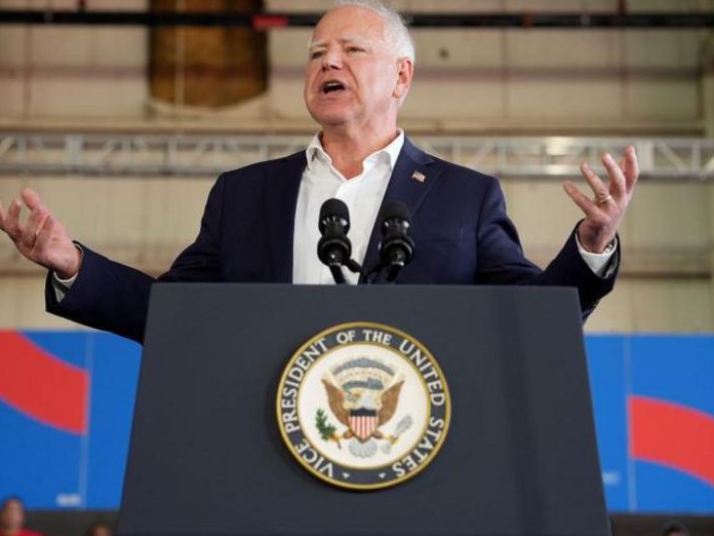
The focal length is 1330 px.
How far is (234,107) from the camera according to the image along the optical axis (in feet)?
37.8

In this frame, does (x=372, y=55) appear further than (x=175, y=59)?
No

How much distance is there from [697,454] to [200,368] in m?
7.23

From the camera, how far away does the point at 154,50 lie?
11.6 meters

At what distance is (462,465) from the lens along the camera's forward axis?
1330 mm

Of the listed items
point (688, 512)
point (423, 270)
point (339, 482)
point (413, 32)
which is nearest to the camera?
point (339, 482)

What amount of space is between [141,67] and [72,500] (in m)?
4.65

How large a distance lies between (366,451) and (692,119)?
10637 mm

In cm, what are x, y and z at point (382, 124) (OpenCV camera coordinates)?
(4, -22, 208)

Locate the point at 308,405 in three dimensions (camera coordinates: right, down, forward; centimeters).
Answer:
(-5, 14, 134)

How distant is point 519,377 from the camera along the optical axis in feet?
4.51

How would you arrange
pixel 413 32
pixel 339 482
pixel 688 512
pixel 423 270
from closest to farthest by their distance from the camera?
pixel 339 482 < pixel 423 270 < pixel 688 512 < pixel 413 32

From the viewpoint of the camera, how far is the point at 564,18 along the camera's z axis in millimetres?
10996

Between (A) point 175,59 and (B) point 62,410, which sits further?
(A) point 175,59

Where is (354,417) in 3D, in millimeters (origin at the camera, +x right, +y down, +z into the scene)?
(-3, 149, 1334)

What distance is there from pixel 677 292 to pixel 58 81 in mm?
5626

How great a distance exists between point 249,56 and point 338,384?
1040cm

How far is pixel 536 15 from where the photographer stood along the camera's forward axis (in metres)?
11.1

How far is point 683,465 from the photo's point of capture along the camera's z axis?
26.8 feet

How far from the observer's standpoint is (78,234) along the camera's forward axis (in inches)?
449

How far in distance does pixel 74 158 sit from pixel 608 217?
891 centimetres

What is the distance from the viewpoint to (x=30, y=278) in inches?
447

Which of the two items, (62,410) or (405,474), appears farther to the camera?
(62,410)
